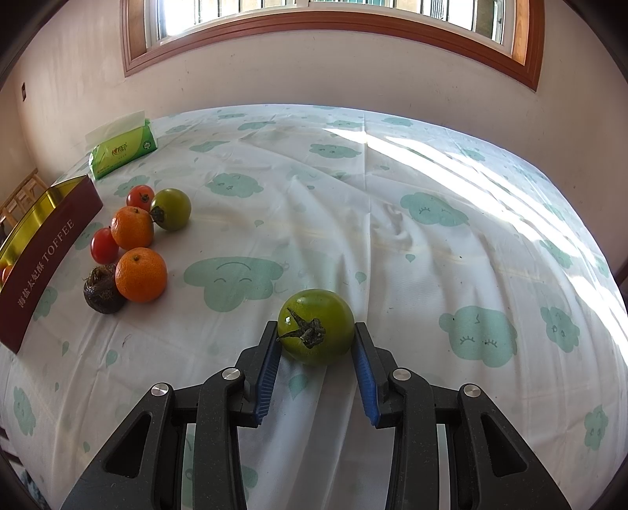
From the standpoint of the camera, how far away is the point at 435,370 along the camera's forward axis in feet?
0.369

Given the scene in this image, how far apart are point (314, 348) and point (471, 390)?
6.6 cm

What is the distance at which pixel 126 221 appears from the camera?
0.143 metres

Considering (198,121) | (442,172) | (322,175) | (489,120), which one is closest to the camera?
(322,175)

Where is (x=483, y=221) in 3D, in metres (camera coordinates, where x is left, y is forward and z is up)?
(-0.171, 0.200, 0.046)

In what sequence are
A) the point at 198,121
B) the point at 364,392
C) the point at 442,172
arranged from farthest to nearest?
1. the point at 198,121
2. the point at 442,172
3. the point at 364,392

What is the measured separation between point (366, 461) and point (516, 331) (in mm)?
134

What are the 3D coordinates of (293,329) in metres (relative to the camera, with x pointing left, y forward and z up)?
(0.010, 0.103, -0.028)

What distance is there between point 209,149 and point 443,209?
1.018 feet

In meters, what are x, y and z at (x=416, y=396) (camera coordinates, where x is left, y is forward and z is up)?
(-0.032, 0.063, -0.041)

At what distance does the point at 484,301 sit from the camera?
140mm

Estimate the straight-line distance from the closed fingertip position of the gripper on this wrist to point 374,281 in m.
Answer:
0.050

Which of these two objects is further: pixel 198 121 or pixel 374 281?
pixel 198 121

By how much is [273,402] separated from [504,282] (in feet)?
0.614

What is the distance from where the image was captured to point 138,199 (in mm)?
183

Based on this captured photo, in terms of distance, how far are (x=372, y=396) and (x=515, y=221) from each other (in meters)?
0.274

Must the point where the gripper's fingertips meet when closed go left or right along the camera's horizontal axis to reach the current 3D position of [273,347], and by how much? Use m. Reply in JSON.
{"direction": "left", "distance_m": 0.019}

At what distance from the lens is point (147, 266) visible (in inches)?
4.92

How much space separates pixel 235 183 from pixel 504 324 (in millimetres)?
269

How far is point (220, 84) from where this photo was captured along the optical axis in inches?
23.69

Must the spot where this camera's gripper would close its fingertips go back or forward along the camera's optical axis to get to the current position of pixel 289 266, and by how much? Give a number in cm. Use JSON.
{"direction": "forward", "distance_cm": 2.9}

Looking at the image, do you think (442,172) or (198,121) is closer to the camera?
(442,172)

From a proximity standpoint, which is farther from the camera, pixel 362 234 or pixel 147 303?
pixel 362 234

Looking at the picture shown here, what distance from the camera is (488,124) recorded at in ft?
1.693

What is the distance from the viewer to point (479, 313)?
0.134 m

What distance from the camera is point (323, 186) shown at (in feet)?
0.726

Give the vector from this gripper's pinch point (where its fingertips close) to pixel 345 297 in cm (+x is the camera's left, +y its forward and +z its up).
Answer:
(-1.7, 1.3, 1.8)
